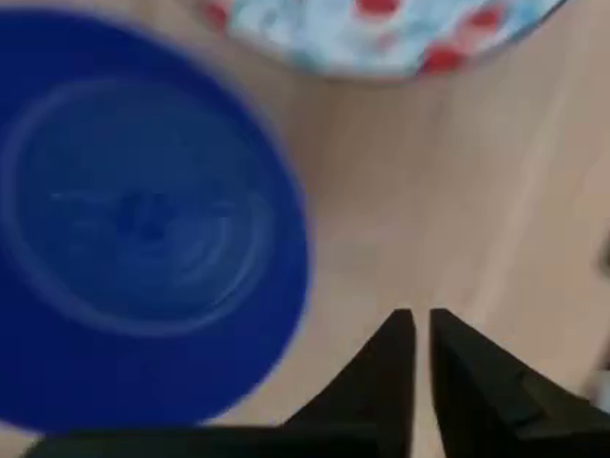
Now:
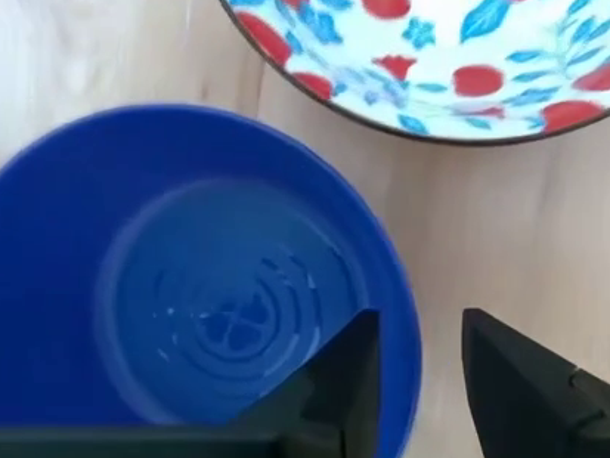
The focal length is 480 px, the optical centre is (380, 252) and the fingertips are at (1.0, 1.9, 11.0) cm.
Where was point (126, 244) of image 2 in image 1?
[20, 139]
